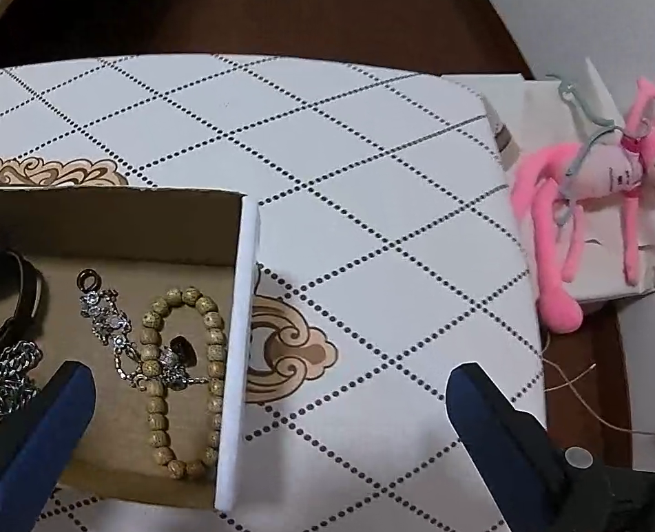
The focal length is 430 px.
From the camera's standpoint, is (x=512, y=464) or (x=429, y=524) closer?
(x=512, y=464)

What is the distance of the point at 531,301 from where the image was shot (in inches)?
9.74

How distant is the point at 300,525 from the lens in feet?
0.59

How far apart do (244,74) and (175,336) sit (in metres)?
0.20

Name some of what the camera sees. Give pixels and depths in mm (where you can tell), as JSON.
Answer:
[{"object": "crystal bracelet", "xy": [107, 325]}, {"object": "pink plush toy", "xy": [591, 188], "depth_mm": 580}, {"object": "silver chain", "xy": [12, 377]}, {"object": "open cardboard box", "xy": [243, 322], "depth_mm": 145}, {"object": "wooden bead string", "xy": [184, 383]}, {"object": "table", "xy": [341, 120], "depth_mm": 280}]

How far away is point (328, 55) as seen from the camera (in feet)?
3.13

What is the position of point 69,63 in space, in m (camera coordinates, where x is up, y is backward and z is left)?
(0.167, -0.272, 0.207)

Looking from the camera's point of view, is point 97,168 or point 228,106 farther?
point 228,106

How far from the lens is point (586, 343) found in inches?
28.77

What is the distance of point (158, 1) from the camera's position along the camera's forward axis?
3.190 feet

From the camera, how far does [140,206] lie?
0.555ft

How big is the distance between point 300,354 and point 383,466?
74 mm

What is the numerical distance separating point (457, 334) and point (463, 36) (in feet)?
3.81

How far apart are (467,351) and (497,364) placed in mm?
21

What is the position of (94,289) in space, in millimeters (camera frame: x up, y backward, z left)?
(-14, -206, 125)

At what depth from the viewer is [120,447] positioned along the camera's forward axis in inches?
7.04

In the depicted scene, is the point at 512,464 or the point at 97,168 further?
the point at 97,168

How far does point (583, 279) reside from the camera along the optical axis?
0.56m
